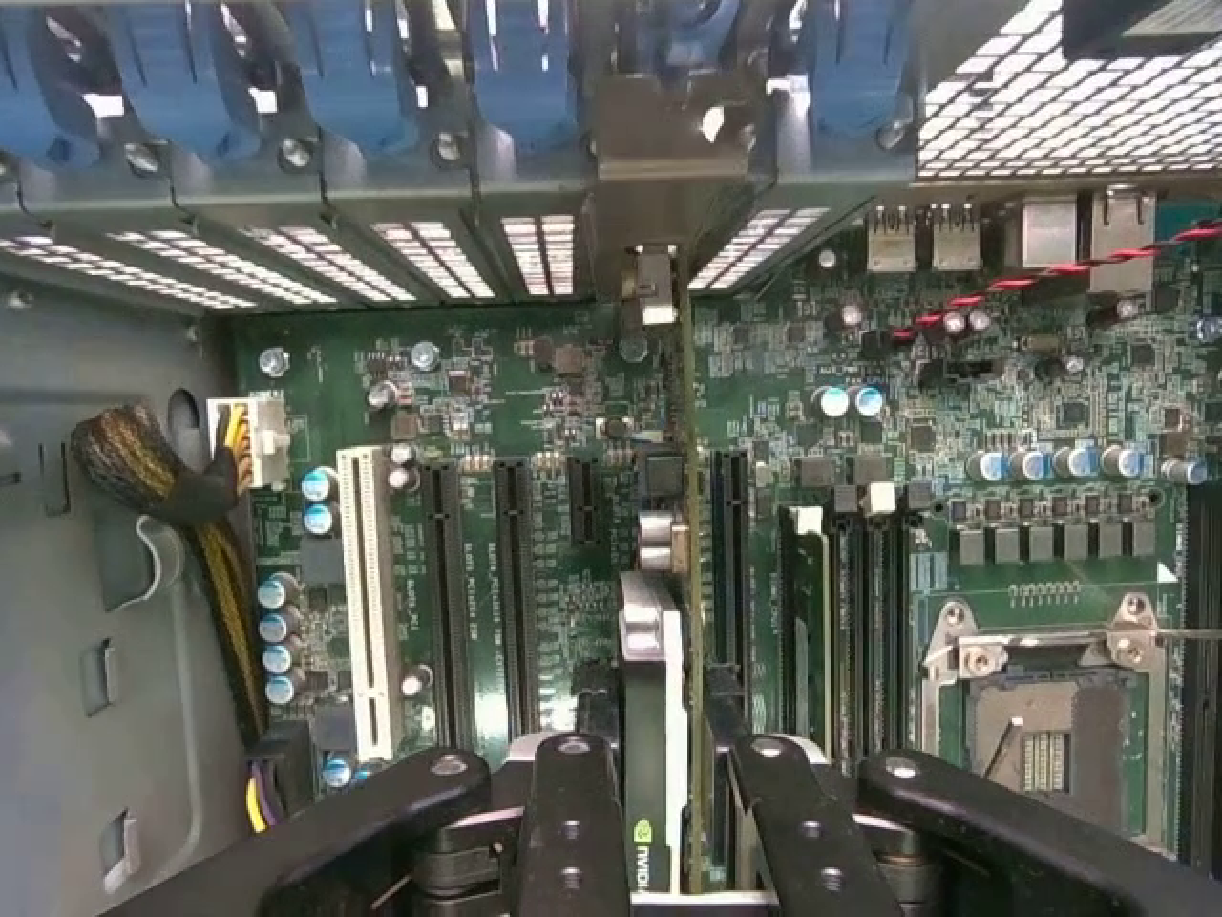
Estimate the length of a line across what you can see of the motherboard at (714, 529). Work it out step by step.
True span: about 27.4 cm
Edge pixels: (253, 511), (1184, 548)
Apparent span = sqrt((1184 - 253)^2 + (548 - 511)^2) = 932 px
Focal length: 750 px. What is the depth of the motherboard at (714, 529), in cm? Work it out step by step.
Distance = focal length * true span / apparent span = 750 * 27.4 / 932 = 22.0 cm
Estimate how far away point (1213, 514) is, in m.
0.219
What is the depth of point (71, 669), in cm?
14.7
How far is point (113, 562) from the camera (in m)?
0.160
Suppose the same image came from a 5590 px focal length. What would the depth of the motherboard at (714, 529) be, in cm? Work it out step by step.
Distance = focal length * true span / apparent span = 5590 * 27.4 / 932 = 164.3 cm
